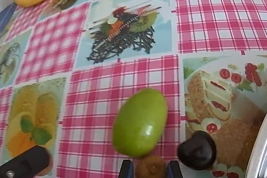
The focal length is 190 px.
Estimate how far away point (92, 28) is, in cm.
22.1
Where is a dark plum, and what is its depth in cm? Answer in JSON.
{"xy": [196, 149], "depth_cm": 12.5}
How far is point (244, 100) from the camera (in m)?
0.14
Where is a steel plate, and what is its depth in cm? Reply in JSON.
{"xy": [264, 135], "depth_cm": 10.1}
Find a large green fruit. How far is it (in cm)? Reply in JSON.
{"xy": [140, 122], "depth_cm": 13.1}
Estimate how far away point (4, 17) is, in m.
0.39
